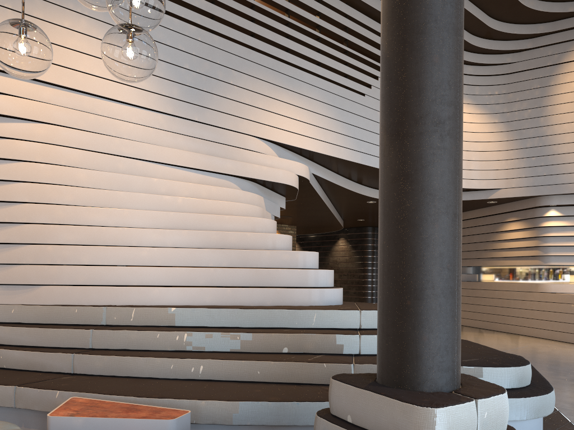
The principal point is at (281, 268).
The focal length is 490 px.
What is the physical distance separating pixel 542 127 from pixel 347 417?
8.71 meters

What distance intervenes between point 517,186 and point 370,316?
645 cm

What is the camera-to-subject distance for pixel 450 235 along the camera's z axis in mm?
2149

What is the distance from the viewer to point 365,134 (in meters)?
7.51

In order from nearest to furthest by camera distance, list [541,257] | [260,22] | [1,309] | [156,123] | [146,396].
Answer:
[146,396]
[1,309]
[156,123]
[260,22]
[541,257]

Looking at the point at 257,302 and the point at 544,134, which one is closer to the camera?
the point at 257,302

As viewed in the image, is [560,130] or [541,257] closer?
[560,130]

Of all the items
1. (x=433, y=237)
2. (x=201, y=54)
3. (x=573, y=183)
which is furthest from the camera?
(x=573, y=183)

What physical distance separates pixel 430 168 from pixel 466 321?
1065cm

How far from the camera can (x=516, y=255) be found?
10190mm

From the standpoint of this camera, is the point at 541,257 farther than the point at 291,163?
Yes

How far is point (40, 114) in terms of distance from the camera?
4355mm

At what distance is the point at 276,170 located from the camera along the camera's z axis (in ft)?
20.1

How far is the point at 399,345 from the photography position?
217cm

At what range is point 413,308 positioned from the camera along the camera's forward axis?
2.13 meters

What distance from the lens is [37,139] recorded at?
4.36 meters

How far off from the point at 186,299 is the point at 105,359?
0.87m

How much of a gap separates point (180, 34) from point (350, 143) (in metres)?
2.95

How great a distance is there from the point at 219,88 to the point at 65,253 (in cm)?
261

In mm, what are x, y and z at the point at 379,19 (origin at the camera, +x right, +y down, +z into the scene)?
(1540, -3913, 7771)

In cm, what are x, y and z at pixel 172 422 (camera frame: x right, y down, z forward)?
(-62, 88, 282)

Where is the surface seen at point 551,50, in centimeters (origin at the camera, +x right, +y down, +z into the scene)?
(487, -392, 889)

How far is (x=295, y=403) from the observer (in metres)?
3.26
